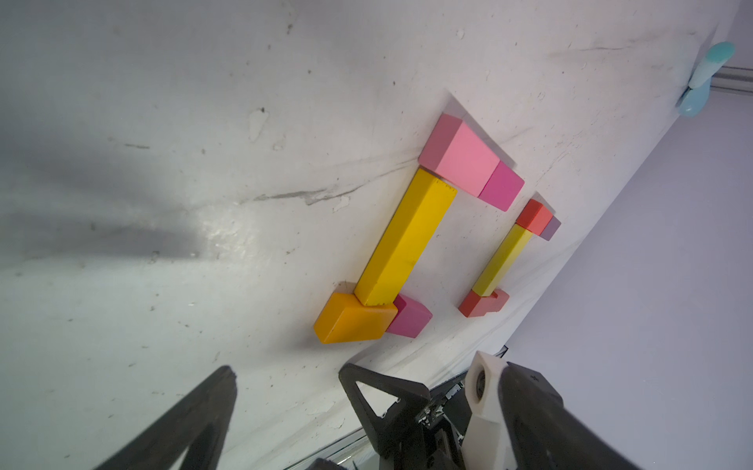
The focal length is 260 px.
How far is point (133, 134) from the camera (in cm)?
8.0
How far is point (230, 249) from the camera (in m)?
0.117
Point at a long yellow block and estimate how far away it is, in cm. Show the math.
Location: (430, 194)
Endpoints: (369, 305), (438, 179)
Span in pixels = √((438 - 369)² + (305 - 179)²) = 144 px
Actual span ≈ 8.9 cm
Distance from the camera = focal length · actual span / span in pixels = 260 · 8.9 / 144 = 16.1 cm
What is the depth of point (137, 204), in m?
0.090
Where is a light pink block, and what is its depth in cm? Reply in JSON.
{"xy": [456, 155], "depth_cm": 15.1}
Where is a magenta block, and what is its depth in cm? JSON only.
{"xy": [414, 315], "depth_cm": 22.9}
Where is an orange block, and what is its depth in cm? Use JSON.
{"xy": [346, 322], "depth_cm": 17.4}
